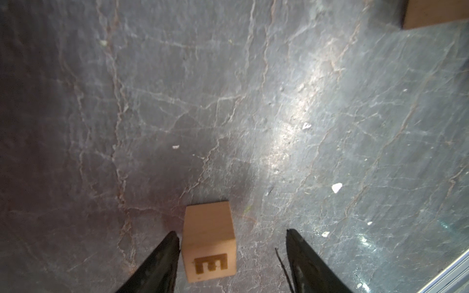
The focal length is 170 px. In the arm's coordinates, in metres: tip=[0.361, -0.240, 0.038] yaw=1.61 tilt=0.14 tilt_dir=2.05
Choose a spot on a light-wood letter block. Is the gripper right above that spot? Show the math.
Light-wood letter block: at (209, 240)
Spot straight below the gripper: (232, 238)
Error right in the image ~ -0.013 m
Error up in the image ~ 0.004 m
Image right, in the arm's axes = (cos(yaw), sin(yaw)) = (cos(1.61), sin(1.61)) = (-0.039, 0.999)
Image up, in the arm's axes = (-sin(yaw), cos(yaw)) = (-0.999, -0.039)
Move = error right * image right + error up * image up = -0.013 * (-0.039, 0.999) + 0.004 * (-0.999, -0.039) = (-0.003, -0.013) m
Target = tip + move = (0.361, -0.240) + (-0.003, -0.013) = (0.358, -0.253) m
Distance to move = sqrt((-0.003)**2 + (-0.013)**2) = 0.013 m
Lined up (within 0.02 m)? 0.013 < 0.02, so yes
